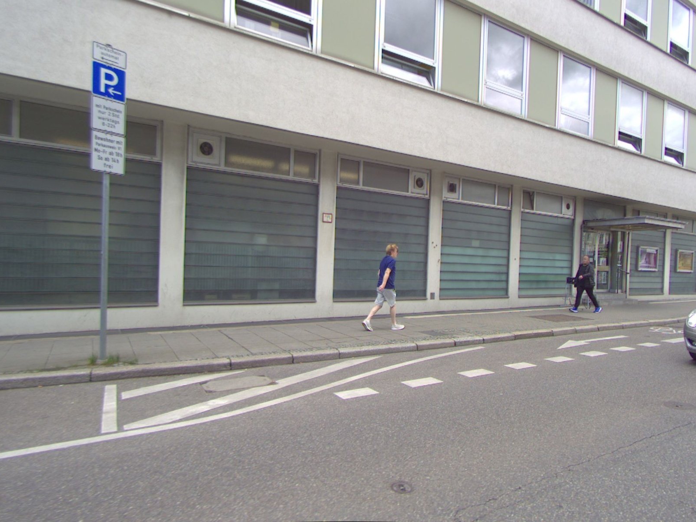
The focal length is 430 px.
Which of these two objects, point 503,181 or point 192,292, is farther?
point 503,181

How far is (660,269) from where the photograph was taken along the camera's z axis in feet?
61.3

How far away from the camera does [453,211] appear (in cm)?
1227

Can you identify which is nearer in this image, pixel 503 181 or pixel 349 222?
pixel 349 222

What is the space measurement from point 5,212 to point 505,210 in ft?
40.5

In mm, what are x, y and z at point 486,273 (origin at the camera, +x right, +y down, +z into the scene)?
(4229, 377, 13058)

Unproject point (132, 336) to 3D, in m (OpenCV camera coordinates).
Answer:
(-3.59, 1.20, 7.13)

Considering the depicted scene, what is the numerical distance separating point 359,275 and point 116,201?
5572mm

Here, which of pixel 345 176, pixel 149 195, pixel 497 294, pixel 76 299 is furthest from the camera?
pixel 497 294

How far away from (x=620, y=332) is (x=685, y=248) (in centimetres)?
1431

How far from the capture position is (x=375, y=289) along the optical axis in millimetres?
8592

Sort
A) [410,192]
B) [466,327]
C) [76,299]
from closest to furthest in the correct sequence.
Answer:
[76,299] < [466,327] < [410,192]

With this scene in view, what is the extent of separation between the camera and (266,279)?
9478 millimetres

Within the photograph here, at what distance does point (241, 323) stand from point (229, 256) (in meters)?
1.46

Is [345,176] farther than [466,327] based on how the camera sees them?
Yes

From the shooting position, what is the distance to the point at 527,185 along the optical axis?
1398cm

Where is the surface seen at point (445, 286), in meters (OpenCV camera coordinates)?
(2.80, 0.72, 12.24)

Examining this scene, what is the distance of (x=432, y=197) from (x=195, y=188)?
20.5 ft

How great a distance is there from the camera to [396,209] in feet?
36.8

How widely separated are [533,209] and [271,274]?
9113mm

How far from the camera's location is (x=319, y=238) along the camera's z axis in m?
9.99

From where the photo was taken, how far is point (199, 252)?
28.8 feet

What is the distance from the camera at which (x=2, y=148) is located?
7040 mm
